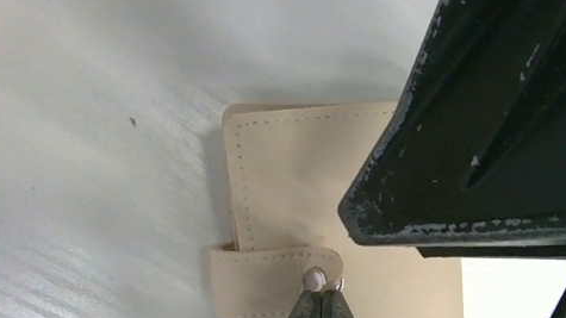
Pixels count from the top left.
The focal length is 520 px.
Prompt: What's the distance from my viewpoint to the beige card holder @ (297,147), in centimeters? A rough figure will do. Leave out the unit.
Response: 15

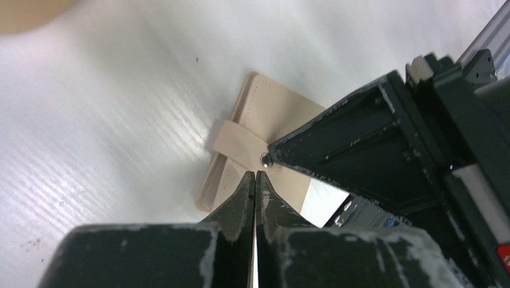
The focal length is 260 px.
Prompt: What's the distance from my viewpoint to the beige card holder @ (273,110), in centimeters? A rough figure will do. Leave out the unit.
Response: 18

